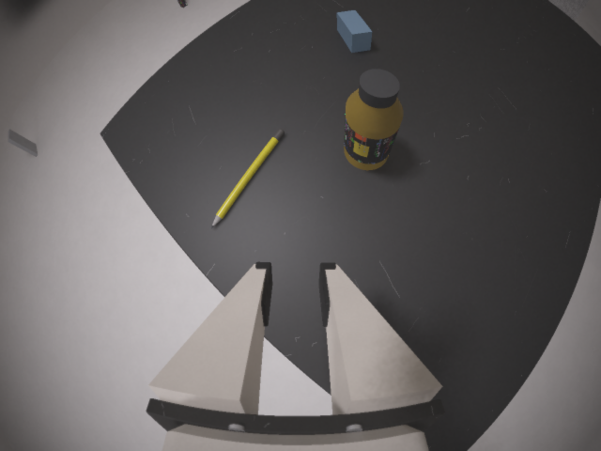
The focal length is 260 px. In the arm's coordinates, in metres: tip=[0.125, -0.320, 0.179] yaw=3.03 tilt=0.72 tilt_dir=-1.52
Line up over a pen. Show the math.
Pen: pixel (248, 176)
Where the gripper would land, going straight down: (311, 277)
Offset right in the image ≈ -0.065 m
Offset up in the image ≈ 0.104 m
Image right, in the arm's axes = (cos(yaw), sin(yaw)) = (cos(3.03), sin(3.03)) = (-0.994, 0.111)
Image up, in the arm's axes = (-sin(yaw), cos(yaw)) = (-0.111, -0.994)
Move = offset right · image right + offset up · image up = -0.065 · (-0.994, 0.111) + 0.104 · (-0.111, -0.994) = (0.053, -0.111) m
New position = tip + move = (0.125, -0.320) + (0.053, -0.111) = (0.178, -0.431) m
Length of the move = √(0.053² + (-0.111)²) = 0.123 m
Already lined up (within 0.02 m)? 0.123 ≥ 0.02, so no
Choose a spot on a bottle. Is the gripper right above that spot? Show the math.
Bottle: pixel (372, 119)
Where the gripper would land, going straight down: (311, 277)
Offset right in the image ≈ 0.055 m
Offset up in the image ≈ 0.114 m
Image right, in the arm's axes = (cos(yaw), sin(yaw)) = (cos(3.03), sin(3.03)) = (-0.994, 0.111)
Image up, in the arm's axes = (-sin(yaw), cos(yaw)) = (-0.111, -0.994)
Move = offset right · image right + offset up · image up = 0.055 · (-0.994, 0.111) + 0.114 · (-0.111, -0.994) = (-0.067, -0.107) m
New position = tip + move = (0.125, -0.320) + (-0.067, -0.107) = (0.058, -0.427) m
Length of the move = √((-0.067)² + (-0.107)²) = 0.126 m
Lined up (within 0.02 m)? 0.126 ≥ 0.02, so no
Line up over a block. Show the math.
Block: pixel (354, 31)
Where the gripper would land, going straight down: (311, 277)
Offset right in the image ≈ 0.062 m
Offset up in the image ≈ 0.298 m
Image right, in the arm's axes = (cos(yaw), sin(yaw)) = (cos(3.03), sin(3.03)) = (-0.994, 0.111)
Image up, in the arm's axes = (-sin(yaw), cos(yaw)) = (-0.111, -0.994)
Move = offset right · image right + offset up · image up = 0.062 · (-0.994, 0.111) + 0.298 · (-0.111, -0.994) = (-0.095, -0.289) m
New position = tip + move = (0.125, -0.320) + (-0.095, -0.289) = (0.030, -0.609) m
Length of the move = √((-0.095)² + (-0.289)²) = 0.304 m
Already lined up (within 0.02 m)? 0.304 ≥ 0.02, so no
